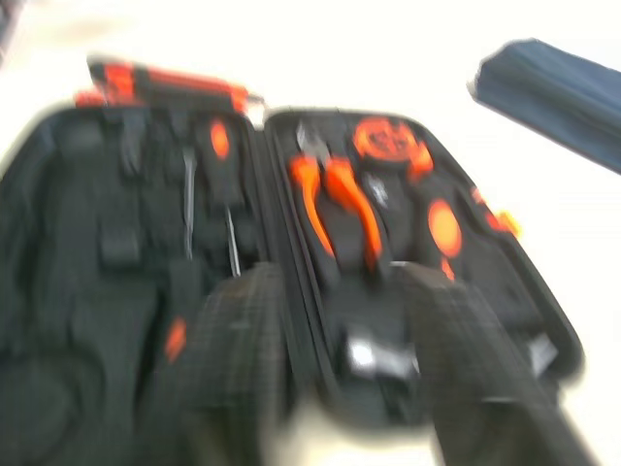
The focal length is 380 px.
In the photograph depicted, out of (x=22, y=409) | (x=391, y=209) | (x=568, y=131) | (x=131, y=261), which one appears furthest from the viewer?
(x=568, y=131)

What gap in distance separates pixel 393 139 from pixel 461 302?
0.772 ft

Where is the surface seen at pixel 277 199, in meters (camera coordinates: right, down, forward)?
(-0.020, -0.020, 0.228)

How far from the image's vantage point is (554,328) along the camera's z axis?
205 millimetres

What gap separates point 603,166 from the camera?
0.390m

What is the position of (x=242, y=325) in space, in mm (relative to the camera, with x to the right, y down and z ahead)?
(-12, 16, 64)

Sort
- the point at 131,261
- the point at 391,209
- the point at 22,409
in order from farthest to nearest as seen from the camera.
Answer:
the point at 391,209 > the point at 131,261 > the point at 22,409

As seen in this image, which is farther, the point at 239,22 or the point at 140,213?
the point at 239,22

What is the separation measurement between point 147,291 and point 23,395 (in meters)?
0.059

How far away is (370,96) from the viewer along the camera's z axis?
407 millimetres

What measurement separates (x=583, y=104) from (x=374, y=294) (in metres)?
0.344

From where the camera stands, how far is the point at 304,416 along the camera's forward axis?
167 mm

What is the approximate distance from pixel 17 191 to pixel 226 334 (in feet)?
0.680

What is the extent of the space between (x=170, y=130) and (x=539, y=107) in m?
0.378

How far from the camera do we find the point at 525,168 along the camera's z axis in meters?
0.364

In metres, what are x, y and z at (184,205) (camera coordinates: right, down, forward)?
(-0.072, -0.015, 0.215)

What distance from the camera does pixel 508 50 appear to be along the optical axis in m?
0.425

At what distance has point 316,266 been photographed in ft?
0.665

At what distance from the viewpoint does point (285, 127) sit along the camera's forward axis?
284mm

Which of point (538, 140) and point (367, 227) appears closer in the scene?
point (367, 227)

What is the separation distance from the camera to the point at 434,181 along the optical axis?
0.883 feet

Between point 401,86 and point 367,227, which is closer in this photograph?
point 367,227

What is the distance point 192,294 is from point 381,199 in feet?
0.433
